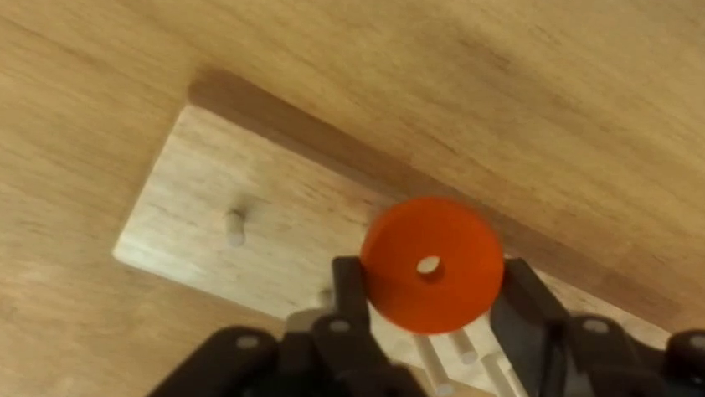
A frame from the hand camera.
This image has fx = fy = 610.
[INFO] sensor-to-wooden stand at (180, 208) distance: 18 centimetres
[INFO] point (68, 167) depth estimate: 17 centimetres
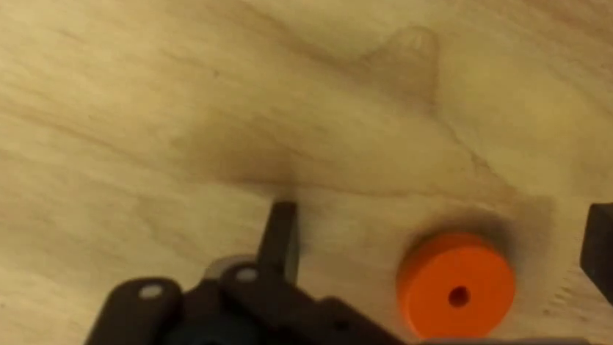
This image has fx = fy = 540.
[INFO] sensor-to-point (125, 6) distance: 13 centimetres
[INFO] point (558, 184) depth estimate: 16 centimetres
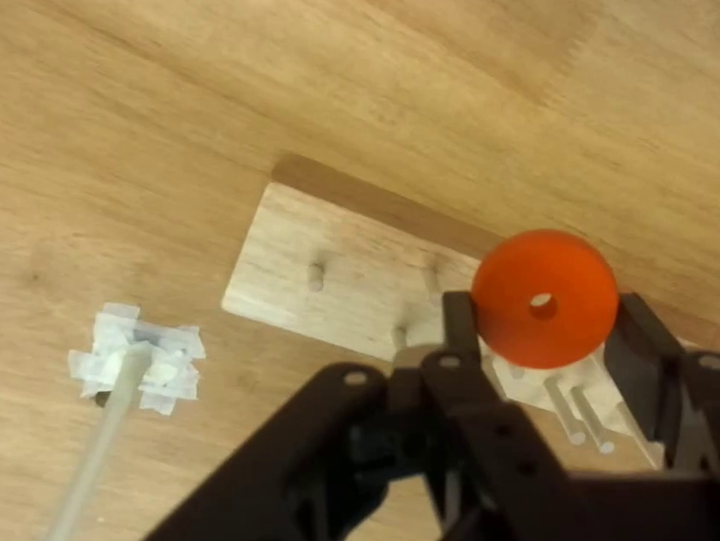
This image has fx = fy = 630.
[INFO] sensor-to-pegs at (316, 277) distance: 24 centimetres
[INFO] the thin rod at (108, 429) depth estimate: 22 centimetres
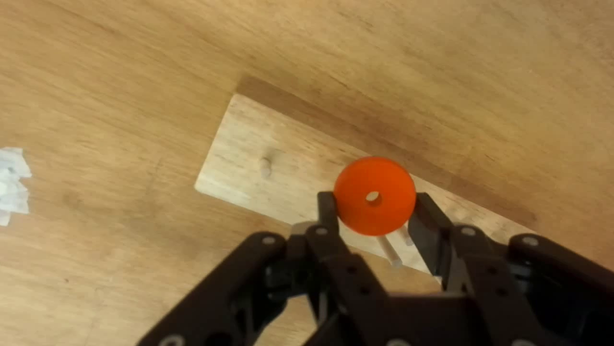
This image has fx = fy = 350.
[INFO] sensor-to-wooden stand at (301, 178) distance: 19 centimetres
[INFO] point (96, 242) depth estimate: 19 centimetres
